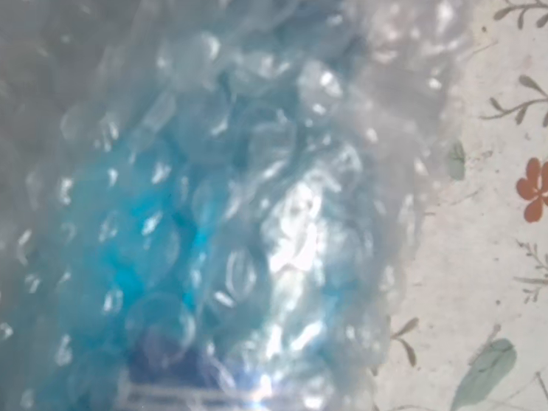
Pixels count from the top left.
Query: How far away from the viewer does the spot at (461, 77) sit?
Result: 6.4 inches.
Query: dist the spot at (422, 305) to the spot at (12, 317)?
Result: 4.4 inches.
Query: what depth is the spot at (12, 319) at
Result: 4.0 inches.
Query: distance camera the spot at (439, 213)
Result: 6.2 inches.
